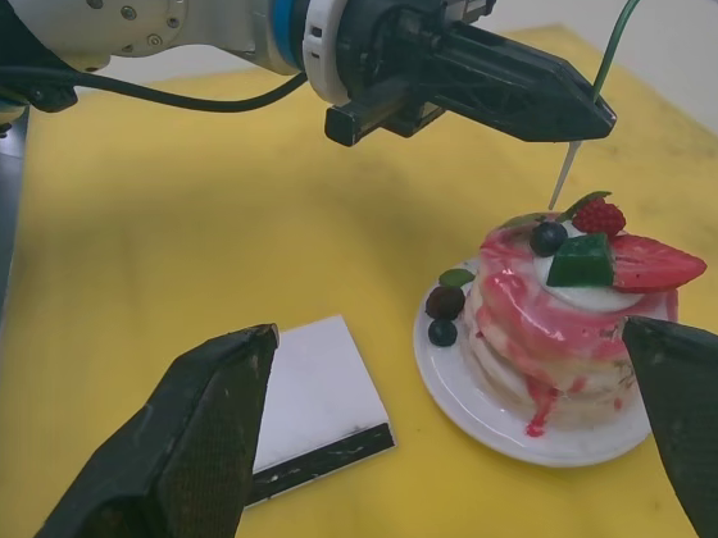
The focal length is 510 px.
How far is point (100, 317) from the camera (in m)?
0.253
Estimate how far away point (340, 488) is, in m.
0.205
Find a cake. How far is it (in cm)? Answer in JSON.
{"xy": [560, 278], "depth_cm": 19.2}
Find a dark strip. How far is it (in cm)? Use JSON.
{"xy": [322, 461], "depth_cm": 20.8}
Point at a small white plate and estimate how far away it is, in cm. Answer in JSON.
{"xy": [473, 410], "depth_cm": 22.4}
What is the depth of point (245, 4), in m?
0.208
